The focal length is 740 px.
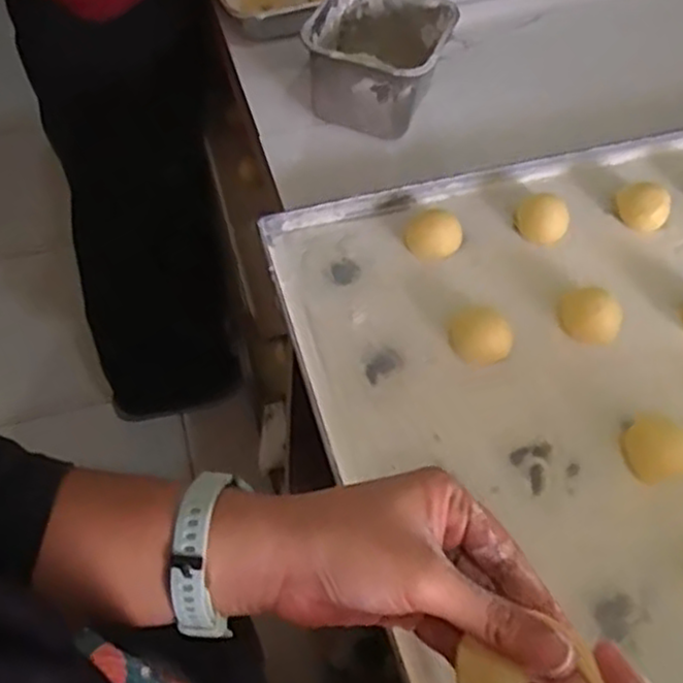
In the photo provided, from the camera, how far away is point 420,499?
32.1 cm

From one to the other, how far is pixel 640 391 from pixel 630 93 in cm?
35.5

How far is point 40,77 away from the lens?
2.537 ft

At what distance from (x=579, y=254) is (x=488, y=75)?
230 millimetres

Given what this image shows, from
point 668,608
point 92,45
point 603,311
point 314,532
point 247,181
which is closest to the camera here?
point 314,532

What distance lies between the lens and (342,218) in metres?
0.614

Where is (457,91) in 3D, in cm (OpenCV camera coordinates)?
(11.1, -24.2, 70.9)

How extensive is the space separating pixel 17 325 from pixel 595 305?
1335 millimetres

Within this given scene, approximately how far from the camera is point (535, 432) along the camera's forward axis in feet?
1.748

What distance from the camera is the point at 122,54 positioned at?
0.749 m

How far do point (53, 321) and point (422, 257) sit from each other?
3.875 feet

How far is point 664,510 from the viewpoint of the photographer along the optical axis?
51.1 cm

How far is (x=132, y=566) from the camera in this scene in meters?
0.311

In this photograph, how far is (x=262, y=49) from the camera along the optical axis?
71.7 centimetres

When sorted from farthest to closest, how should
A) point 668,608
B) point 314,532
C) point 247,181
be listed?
point 247,181, point 668,608, point 314,532

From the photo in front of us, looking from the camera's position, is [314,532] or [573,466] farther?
[573,466]

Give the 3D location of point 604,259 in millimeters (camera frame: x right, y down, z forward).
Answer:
(206, -67, 608)

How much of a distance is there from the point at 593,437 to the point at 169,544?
0.330 meters

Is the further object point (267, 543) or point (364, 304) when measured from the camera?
point (364, 304)

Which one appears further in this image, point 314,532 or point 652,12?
point 652,12

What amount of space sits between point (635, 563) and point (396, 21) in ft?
1.581

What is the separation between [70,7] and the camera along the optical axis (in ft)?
2.138

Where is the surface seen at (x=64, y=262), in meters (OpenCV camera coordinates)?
(-0.587, -0.166, 1.514)
